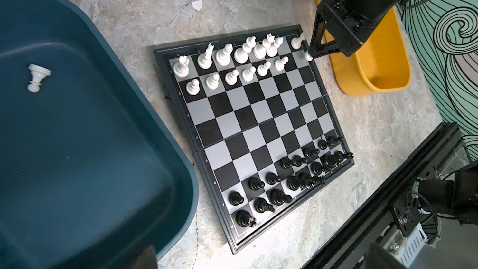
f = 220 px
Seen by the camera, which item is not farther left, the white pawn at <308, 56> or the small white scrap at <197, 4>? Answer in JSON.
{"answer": "the white pawn"}
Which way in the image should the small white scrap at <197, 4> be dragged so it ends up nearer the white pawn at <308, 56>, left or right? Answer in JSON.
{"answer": "right"}
